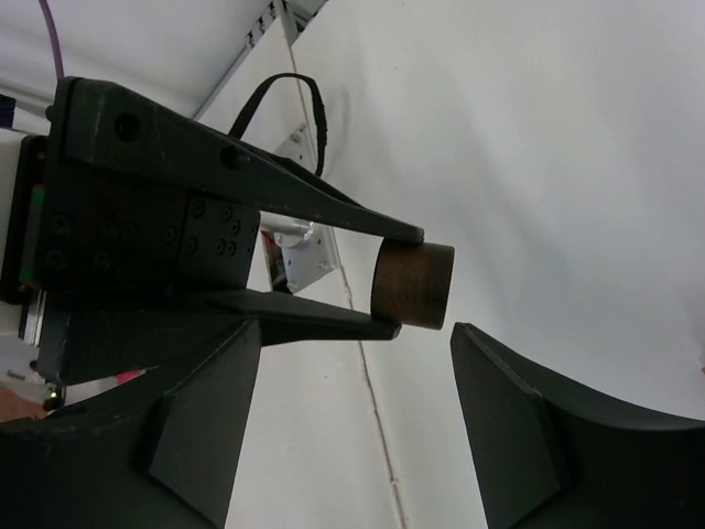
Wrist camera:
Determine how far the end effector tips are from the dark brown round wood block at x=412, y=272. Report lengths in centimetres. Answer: 3.7
